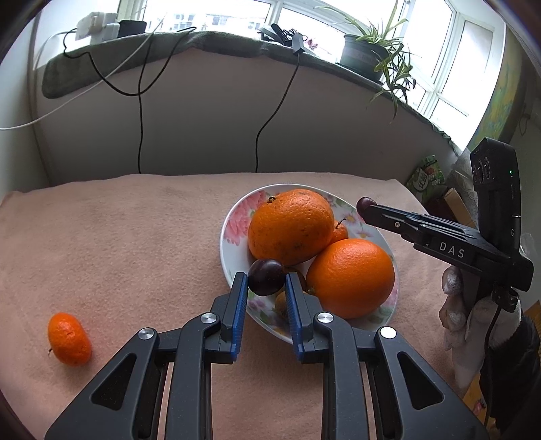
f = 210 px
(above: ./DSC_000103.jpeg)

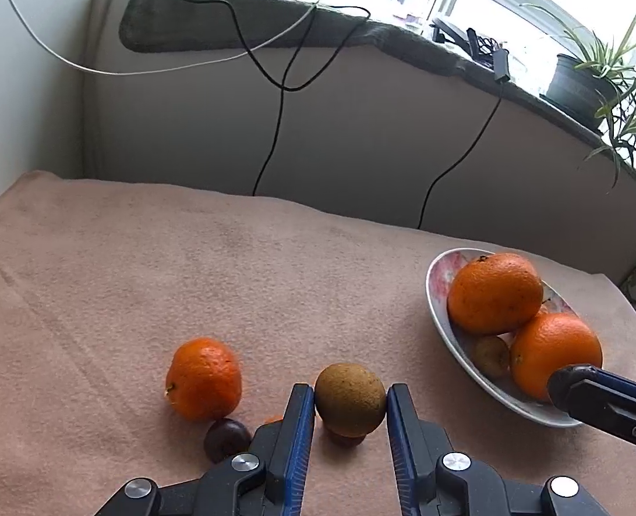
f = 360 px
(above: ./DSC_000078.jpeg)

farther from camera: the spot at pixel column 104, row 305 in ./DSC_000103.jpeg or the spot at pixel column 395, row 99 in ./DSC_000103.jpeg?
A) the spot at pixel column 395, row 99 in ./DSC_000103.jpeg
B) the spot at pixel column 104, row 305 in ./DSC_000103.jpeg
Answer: A)
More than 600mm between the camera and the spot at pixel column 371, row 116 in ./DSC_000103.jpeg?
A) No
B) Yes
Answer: A)
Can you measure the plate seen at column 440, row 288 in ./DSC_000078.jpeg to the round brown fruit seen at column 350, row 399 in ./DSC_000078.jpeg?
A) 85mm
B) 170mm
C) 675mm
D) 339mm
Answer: B)
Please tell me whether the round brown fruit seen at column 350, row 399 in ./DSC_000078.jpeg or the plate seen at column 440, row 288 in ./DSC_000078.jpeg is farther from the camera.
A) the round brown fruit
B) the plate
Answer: B)
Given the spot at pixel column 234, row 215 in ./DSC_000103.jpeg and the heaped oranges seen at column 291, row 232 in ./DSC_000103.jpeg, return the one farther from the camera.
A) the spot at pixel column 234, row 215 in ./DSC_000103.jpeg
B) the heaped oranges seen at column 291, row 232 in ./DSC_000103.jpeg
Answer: A)
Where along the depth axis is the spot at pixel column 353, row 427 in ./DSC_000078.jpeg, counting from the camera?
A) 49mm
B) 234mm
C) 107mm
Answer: C)
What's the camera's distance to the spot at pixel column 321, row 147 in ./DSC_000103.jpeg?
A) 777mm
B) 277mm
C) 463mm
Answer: C)
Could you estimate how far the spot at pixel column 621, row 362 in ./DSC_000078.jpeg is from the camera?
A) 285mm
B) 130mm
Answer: A)
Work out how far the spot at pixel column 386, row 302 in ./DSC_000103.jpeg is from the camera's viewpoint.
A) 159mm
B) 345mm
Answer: A)
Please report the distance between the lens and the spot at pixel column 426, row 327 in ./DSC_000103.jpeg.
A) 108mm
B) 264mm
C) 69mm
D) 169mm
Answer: D)
